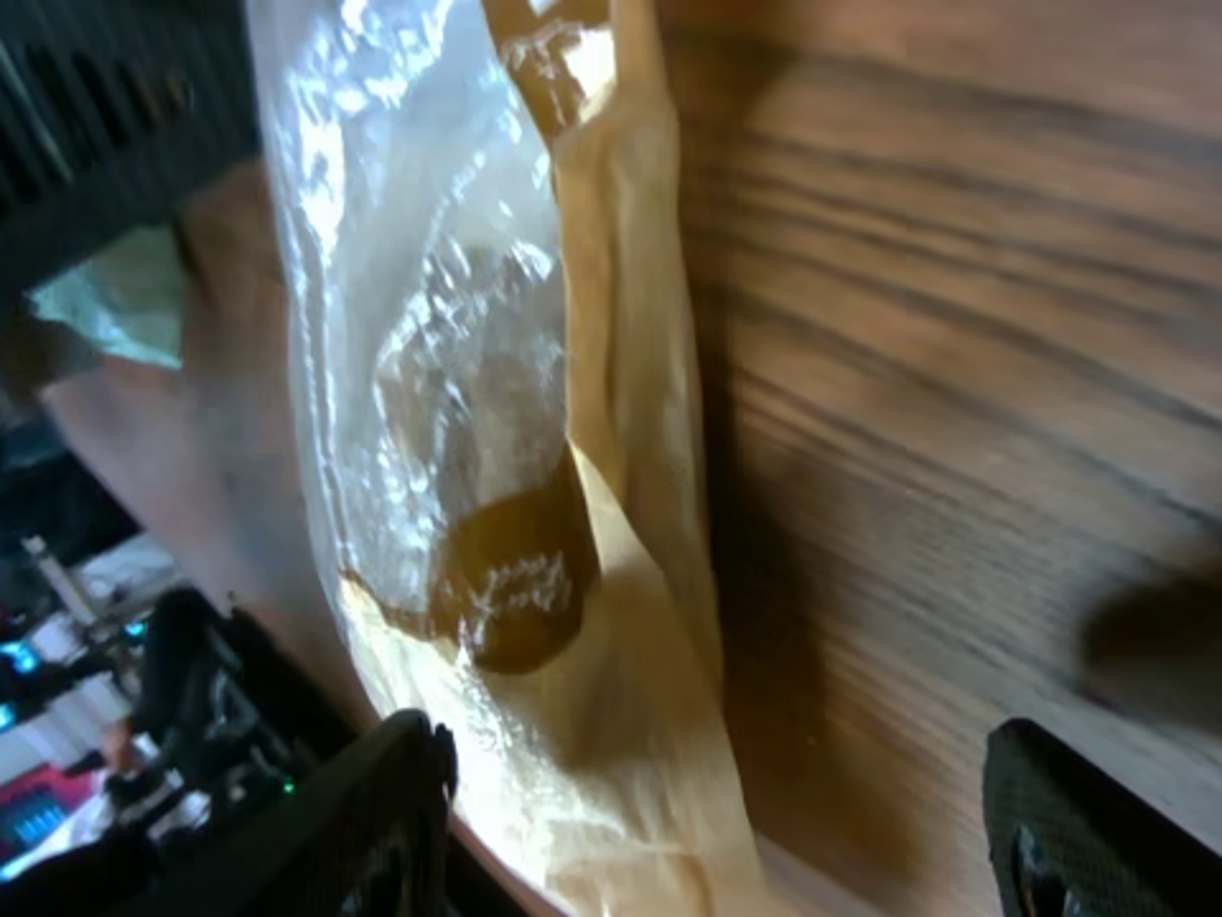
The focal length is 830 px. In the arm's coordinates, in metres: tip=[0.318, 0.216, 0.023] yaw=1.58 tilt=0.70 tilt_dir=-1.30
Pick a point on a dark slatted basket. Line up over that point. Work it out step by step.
Dark slatted basket: at (90, 90)
Going straight down, the gripper lands at: (885, 600)
Offset right in the image ≈ -0.121 m
Offset up in the image ≈ 0.058 m
Image right, in the arm's axes = (cos(yaw), sin(yaw)) = (cos(1.58), sin(1.58)) = (-0.009, 1.000)
Image up, in the arm's axes = (-sin(yaw), cos(yaw)) = (-1.000, -0.009)
Move = offset right × image right + offset up × image up = -0.121 × (-0.009, 1.000) + 0.058 × (-1.000, -0.009) = (-0.057, -0.122) m
Target = tip + move = (0.318, 0.216) + (-0.057, -0.122) = (0.261, 0.094) m
Length of the move = √((-0.057)² + (-0.122)²) = 0.135 m
Already lined up (within 0.02 m)? 0.135 ≥ 0.02, so no
